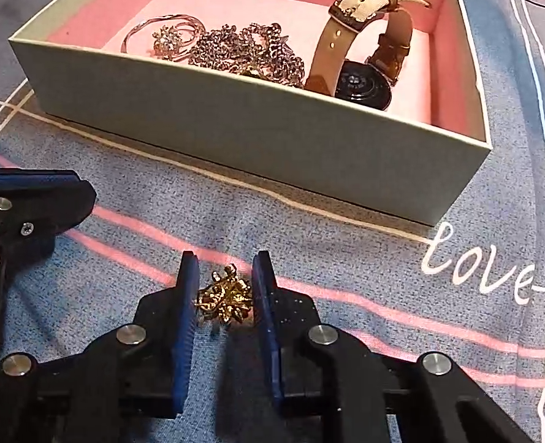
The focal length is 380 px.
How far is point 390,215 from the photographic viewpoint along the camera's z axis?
0.478 feet

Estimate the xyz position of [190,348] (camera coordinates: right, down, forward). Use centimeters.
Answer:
(-1.9, 3.1, 8.7)

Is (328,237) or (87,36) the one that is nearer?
(328,237)

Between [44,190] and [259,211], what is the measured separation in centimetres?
8.0

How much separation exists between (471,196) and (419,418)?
0.380 ft

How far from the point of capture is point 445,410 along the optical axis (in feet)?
0.202

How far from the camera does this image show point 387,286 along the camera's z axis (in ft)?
0.435

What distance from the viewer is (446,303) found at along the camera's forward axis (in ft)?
0.427

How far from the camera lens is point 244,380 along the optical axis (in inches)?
4.52

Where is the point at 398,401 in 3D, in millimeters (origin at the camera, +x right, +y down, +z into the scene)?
(29, 40, 73)

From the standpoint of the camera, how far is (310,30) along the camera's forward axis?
0.204 meters

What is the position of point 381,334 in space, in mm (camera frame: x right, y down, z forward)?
(38, 40, 124)

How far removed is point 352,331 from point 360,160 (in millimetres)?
58

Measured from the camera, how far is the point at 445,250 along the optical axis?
0.457ft

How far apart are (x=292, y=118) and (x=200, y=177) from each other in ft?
0.165

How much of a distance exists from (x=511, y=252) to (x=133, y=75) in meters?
0.172

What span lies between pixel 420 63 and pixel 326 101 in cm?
12.5

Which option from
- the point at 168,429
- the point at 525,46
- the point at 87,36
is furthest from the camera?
the point at 525,46

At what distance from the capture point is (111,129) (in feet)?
0.516

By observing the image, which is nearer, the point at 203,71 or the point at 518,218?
the point at 203,71

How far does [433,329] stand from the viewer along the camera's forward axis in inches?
4.94

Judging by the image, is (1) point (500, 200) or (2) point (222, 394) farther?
(1) point (500, 200)

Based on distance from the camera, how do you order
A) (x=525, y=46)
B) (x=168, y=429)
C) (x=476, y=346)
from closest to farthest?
(x=168, y=429)
(x=476, y=346)
(x=525, y=46)
